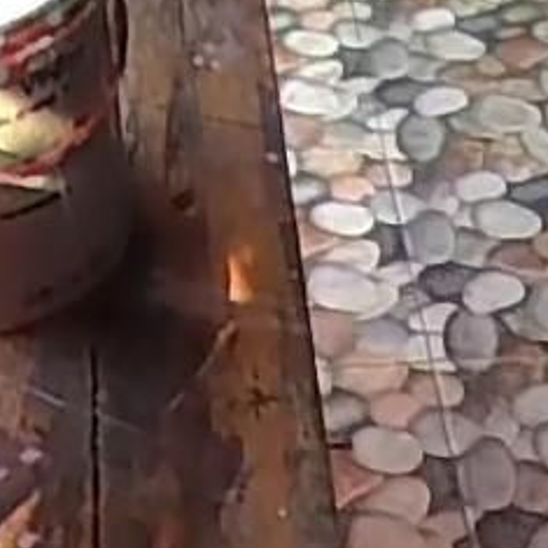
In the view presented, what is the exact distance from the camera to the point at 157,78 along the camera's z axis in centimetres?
91.6

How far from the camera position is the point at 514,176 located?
194.5 cm

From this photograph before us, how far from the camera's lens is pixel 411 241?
1879 mm

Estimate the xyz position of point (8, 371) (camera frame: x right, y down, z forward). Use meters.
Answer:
(-0.140, 0.052, 0.734)

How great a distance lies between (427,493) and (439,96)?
2.416ft

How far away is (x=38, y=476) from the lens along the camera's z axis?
694mm

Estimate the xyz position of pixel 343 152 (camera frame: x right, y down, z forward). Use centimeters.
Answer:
(10.0, -17.2, 197.5)

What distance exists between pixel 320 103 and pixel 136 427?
1.381 meters

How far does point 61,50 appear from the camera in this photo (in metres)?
0.660

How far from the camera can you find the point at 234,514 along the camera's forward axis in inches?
26.65

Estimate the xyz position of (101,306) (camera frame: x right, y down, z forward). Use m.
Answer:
(-0.096, 0.019, 0.775)

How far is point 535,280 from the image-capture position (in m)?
1.809

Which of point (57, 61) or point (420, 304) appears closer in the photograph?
point (57, 61)

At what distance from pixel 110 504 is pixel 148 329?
0.124m

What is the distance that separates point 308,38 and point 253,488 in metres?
1.567

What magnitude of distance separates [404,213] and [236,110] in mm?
1049

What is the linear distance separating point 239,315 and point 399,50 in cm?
145.3

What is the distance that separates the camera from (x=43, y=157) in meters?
0.703

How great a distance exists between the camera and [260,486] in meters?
0.688

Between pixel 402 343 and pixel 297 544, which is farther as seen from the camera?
pixel 402 343
